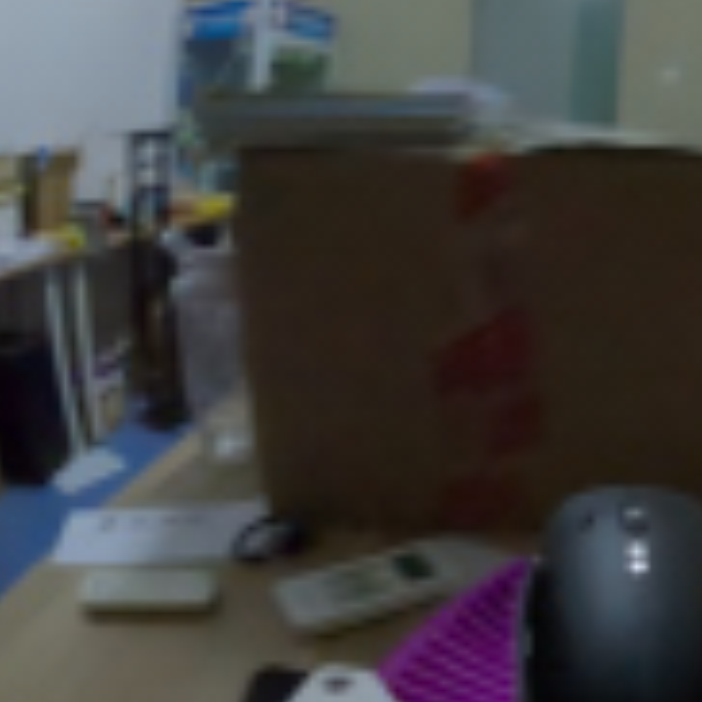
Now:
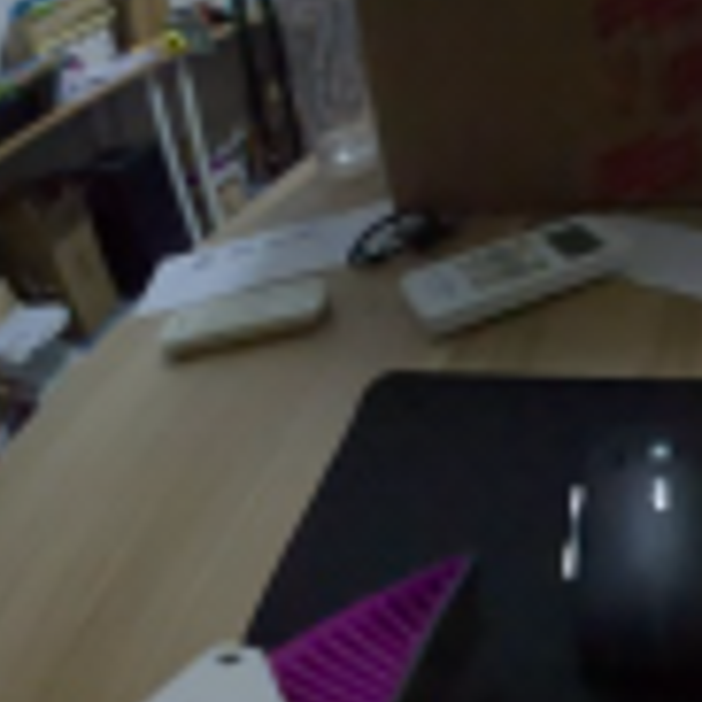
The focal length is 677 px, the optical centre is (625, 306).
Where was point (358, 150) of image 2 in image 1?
[237, 440]
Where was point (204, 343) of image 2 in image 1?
[117, 608]
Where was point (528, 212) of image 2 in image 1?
[378, 530]
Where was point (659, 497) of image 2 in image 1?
out of view
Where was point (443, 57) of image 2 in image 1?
[311, 395]
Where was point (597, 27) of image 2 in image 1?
[438, 384]
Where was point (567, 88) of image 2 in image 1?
[412, 432]
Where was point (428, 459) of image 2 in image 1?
out of view
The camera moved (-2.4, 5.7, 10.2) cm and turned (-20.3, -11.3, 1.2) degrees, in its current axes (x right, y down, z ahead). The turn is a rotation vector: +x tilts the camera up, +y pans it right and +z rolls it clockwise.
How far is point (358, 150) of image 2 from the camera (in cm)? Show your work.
Match in image 1: (237, 440)
Lens distortion: too large to triangulate
Depth ≈ 55.6 cm
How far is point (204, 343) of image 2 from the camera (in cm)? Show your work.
Match in image 1: (117, 608)
Lens distortion: too large to triangulate
Depth ≈ 34.9 cm
